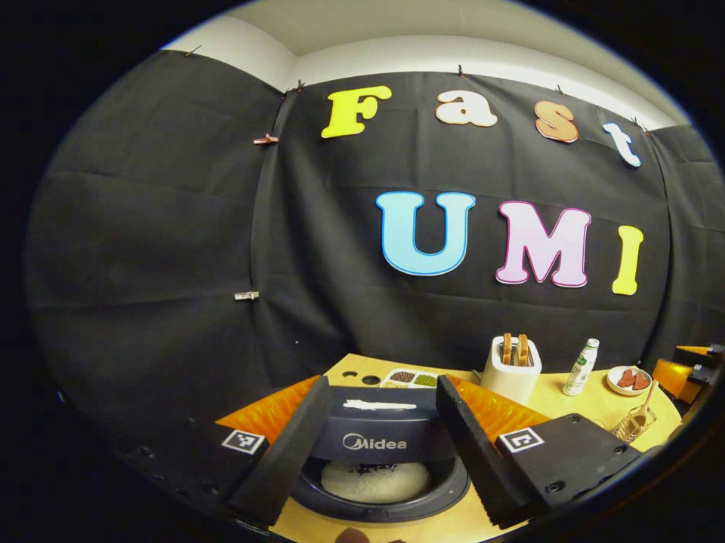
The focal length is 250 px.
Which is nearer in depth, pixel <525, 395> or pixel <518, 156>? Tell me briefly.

Closer: pixel <525, 395>

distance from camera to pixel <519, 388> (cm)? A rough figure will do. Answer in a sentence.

I'd say 40 cm.

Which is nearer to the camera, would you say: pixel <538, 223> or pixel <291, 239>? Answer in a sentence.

Pretty sure it's pixel <538, 223>.

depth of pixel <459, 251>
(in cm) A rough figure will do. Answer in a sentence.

It's about 73 cm away.

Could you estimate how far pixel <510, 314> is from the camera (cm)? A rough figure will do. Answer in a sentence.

I'd say 66 cm.

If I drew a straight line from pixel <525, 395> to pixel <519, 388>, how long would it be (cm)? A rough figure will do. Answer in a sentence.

That's roughly 4 cm.

